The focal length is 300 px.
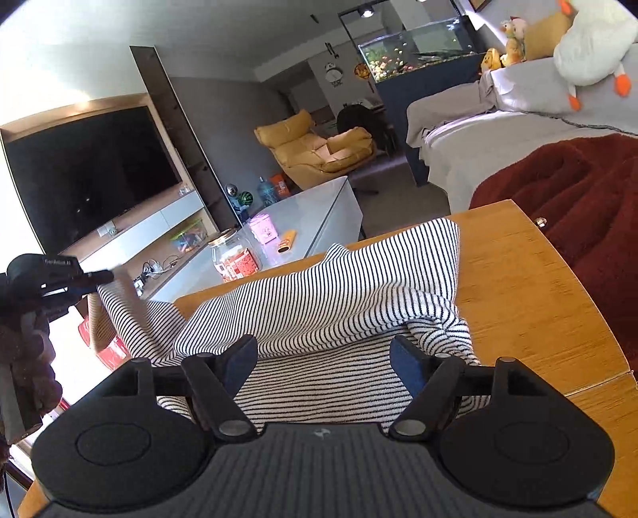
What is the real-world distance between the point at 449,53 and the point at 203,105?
298.0cm

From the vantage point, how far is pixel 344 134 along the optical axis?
2.433 meters

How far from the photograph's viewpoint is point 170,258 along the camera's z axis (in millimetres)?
2524

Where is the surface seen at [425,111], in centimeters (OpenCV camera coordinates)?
(70.3, -109.5, 174.5)

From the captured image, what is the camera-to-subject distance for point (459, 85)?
1673 mm

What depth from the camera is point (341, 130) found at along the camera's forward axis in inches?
134.29

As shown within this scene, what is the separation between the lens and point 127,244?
1.941 meters

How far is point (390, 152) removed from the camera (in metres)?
3.702

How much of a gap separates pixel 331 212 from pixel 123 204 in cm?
192.7

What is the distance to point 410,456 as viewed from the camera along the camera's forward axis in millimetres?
46

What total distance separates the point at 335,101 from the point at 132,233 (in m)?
4.826

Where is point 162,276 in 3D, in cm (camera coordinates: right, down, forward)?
(-136.0, 4.8, 227.5)

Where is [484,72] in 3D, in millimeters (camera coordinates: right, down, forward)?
(1069, -1313, 1427)

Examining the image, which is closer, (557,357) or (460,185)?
(557,357)

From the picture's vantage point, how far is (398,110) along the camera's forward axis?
1.929 metres

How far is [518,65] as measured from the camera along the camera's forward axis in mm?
1000

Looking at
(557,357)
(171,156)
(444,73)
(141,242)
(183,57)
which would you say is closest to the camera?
(557,357)

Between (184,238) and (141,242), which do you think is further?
(184,238)

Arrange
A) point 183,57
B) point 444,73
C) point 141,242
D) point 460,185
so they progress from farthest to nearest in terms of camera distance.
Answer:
1. point 183,57
2. point 141,242
3. point 444,73
4. point 460,185

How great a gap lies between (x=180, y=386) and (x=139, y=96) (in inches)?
129.14

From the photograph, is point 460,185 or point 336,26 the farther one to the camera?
point 336,26

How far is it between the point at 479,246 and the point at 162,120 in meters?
3.239

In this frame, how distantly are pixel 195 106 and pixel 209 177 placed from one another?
1.079 meters
